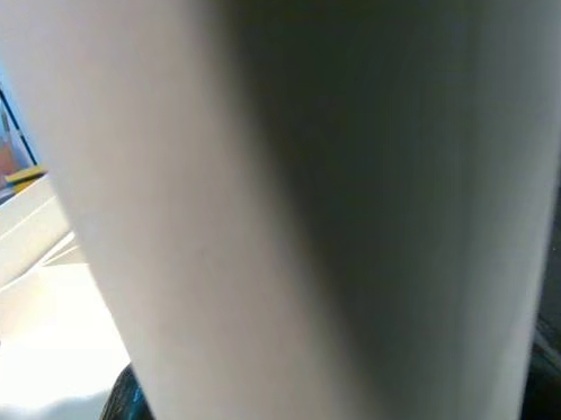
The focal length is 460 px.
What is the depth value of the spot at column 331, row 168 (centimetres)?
4.6 centimetres
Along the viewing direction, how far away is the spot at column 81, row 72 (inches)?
1.8 inches
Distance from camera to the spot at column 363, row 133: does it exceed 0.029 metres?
yep
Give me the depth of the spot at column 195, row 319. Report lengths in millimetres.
53 millimetres
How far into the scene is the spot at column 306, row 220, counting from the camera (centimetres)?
4.8 centimetres
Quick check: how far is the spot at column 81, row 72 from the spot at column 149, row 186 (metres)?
0.013 metres
